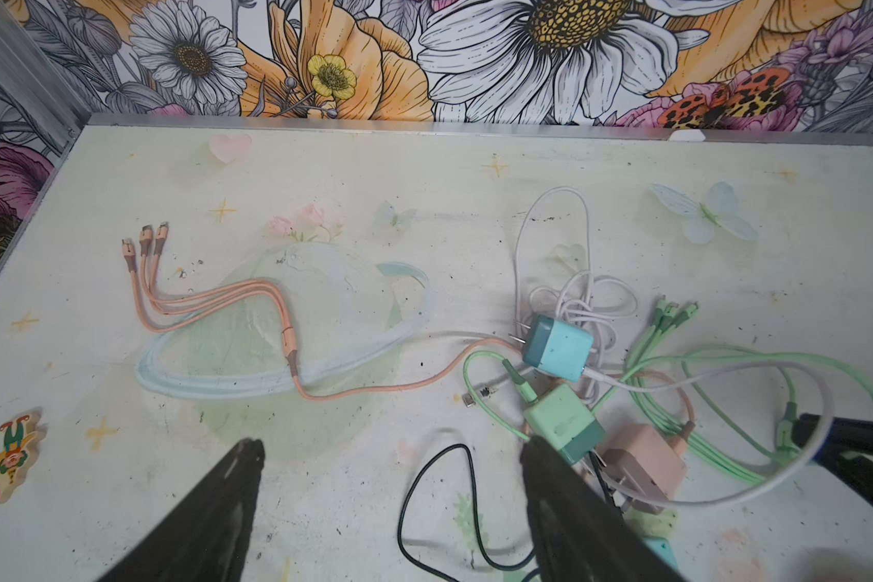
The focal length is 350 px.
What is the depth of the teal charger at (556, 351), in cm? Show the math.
Actual size: about 4.2 cm
Edges: (549, 373), (566, 323)
Apparent size = sqrt((566 - 549)^2 + (373 - 323)^2) = 53 px
Distance = focal length * actual size / apparent size = 350 * 4.2 / 53 = 27.7 cm
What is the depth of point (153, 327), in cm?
32.6
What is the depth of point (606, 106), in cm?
47.7
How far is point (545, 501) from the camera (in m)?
0.083
